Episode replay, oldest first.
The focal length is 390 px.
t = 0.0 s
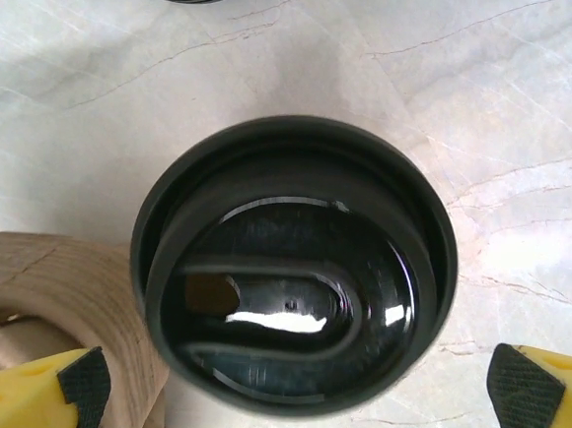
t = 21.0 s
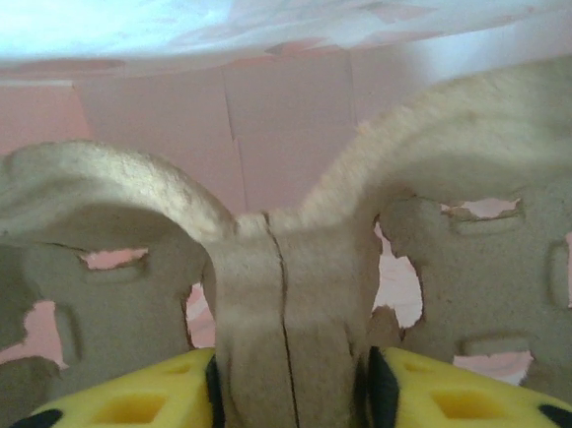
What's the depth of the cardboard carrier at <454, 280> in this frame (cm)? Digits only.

9.0

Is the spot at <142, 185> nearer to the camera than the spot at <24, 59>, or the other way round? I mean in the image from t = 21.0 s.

spot at <142, 185>

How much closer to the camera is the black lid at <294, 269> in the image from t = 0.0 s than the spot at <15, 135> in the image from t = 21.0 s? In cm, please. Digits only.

11.1

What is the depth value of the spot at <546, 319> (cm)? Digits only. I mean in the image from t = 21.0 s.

9.3

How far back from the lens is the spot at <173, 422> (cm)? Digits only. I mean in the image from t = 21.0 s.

5.9

